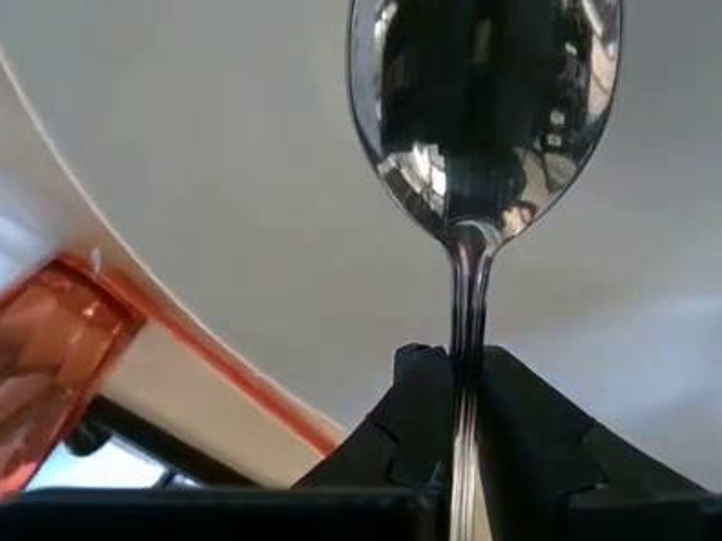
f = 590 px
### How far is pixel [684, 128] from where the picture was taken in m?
0.132 metres.

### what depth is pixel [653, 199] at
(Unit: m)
0.152 metres.

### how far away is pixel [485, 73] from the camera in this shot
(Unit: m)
0.090 metres.

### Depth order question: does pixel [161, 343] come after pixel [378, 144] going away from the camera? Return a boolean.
True

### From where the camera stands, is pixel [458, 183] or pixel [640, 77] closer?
Pixel [458, 183].

